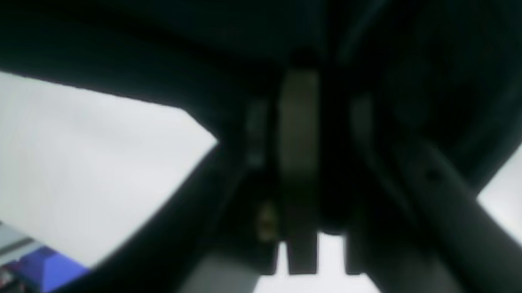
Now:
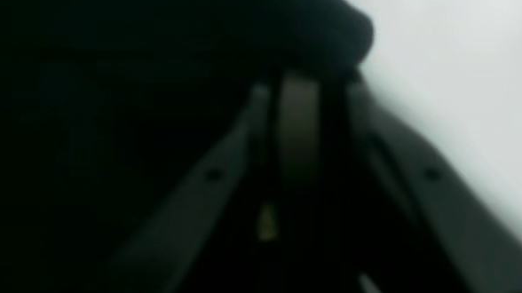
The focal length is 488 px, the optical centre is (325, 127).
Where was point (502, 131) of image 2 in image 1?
out of view
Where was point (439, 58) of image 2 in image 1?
out of view
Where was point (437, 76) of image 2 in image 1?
out of view
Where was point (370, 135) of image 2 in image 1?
on the gripper
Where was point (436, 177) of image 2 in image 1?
on the gripper
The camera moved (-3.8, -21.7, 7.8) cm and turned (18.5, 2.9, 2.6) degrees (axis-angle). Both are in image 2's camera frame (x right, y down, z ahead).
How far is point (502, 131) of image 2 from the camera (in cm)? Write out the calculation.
In image 1: out of view, so can't triangulate
Depth: about 12.5 cm
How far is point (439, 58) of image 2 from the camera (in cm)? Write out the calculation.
In image 1: out of view, so can't triangulate
Depth: about 13.2 cm
